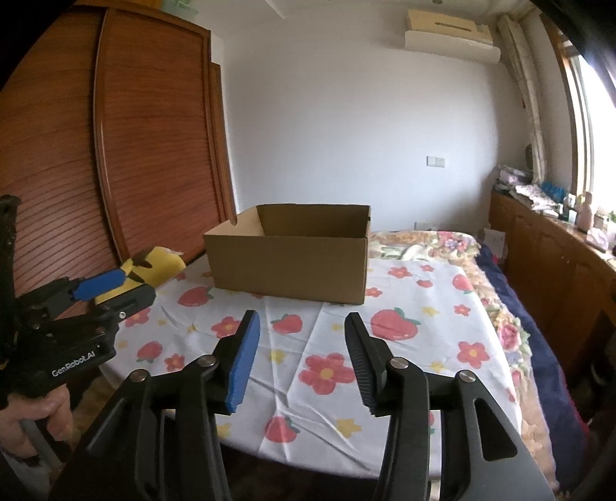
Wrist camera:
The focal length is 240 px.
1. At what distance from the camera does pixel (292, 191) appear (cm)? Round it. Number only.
221
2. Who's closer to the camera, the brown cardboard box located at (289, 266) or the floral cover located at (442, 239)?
brown cardboard box
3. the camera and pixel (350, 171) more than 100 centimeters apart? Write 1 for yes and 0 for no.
1
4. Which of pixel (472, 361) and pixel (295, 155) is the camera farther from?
pixel (295, 155)
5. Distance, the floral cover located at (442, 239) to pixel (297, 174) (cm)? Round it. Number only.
143
